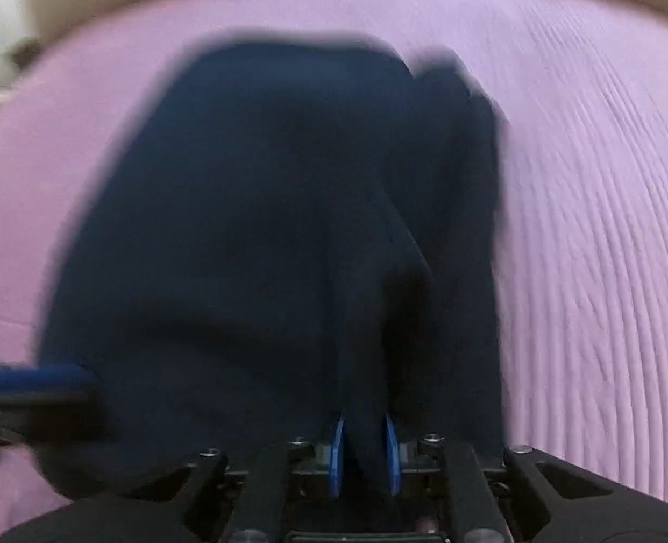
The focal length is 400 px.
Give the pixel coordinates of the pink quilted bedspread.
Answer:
[632,273]

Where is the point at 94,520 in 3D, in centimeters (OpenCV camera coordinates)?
(-4.2, 4.0, 4.9)

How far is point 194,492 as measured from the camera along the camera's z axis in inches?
2.54

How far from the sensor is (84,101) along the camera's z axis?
1.772ft

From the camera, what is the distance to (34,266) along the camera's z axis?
33.5 centimetres

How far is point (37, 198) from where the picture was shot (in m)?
0.404

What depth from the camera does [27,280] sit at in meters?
0.327

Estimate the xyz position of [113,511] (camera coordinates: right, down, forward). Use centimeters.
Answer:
(-4.0, 4.0, 5.3)

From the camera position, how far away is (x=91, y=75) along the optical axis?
61.3 cm

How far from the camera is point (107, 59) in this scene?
0.641 meters

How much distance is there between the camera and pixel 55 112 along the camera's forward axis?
559 mm
